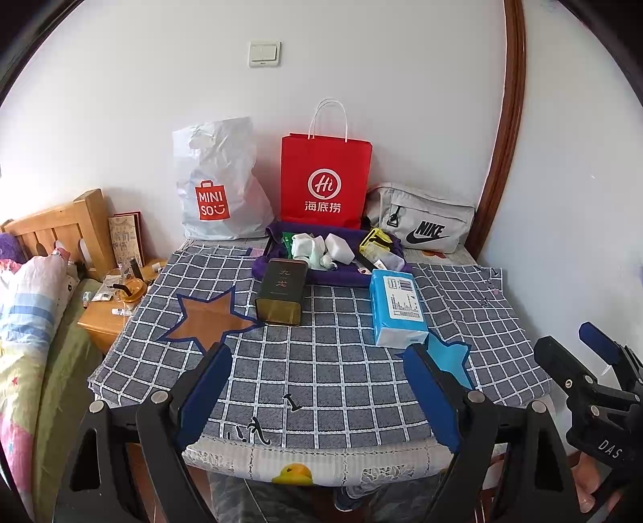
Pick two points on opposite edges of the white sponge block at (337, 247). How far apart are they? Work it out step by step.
Physical span ~ 9.1 cm
Edge pixels: (328, 235), (349, 264)
Span in the image = sqrt((349 - 328)**2 + (264 - 235)**2) = 36 px
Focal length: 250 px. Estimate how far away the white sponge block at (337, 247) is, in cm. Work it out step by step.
Distance from the camera = focal length * physical span / span in the image = 250 * 9.1 / 36 = 63.2 cm
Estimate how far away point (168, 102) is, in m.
0.509
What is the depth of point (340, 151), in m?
0.555
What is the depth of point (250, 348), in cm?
39.1
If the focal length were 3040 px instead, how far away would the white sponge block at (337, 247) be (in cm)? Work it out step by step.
Distance from the camera = focal length * physical span / span in the image = 3040 * 9.1 / 36 = 768.4 cm
